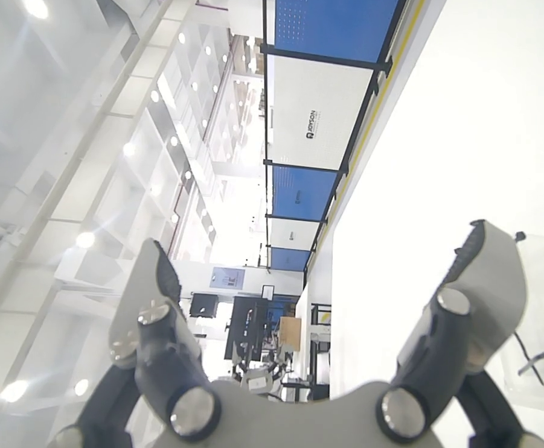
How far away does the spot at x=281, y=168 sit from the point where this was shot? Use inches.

Maybe 139 inches.

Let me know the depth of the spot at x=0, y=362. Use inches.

Roughly 114 inches.

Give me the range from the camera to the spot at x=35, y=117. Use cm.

The camera is 318 centimetres from the spot at x=35, y=117.

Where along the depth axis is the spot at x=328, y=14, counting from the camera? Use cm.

That's 199 centimetres.

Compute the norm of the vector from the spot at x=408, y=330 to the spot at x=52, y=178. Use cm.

Best guess: 421 centimetres.

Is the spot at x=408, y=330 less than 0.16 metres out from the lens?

no

